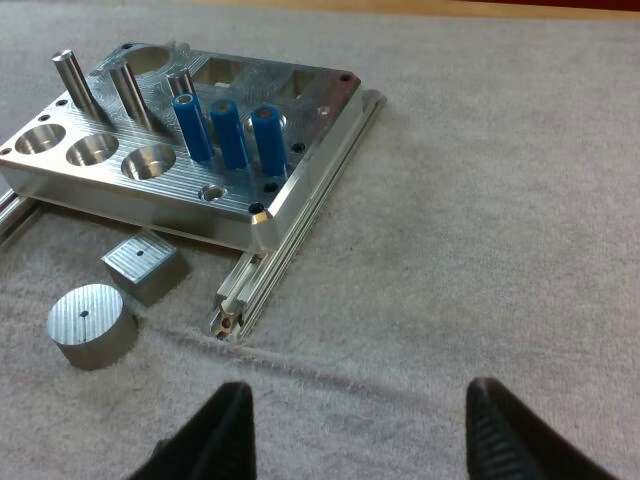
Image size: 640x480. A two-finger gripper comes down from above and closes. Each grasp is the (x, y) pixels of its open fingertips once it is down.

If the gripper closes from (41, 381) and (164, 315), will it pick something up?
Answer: Yes

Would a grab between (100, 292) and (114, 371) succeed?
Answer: Yes

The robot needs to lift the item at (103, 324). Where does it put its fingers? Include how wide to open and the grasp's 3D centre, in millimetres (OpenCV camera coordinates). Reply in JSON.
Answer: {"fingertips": [[44, 322], [147, 352]], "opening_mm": 84, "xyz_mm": [-156, 58, 409]}

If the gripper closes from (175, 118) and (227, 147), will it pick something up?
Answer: No

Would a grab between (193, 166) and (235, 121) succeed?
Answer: No

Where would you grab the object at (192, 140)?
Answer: [[169, 157], [220, 115]]

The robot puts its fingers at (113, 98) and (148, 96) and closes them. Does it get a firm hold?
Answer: Yes

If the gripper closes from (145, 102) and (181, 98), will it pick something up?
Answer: No

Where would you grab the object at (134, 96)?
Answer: [[122, 112], [140, 84]]

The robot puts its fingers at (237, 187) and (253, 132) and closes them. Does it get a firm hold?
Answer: No

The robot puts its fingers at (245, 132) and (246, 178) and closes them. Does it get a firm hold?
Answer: No

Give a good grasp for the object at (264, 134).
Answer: [[255, 169], [288, 133]]

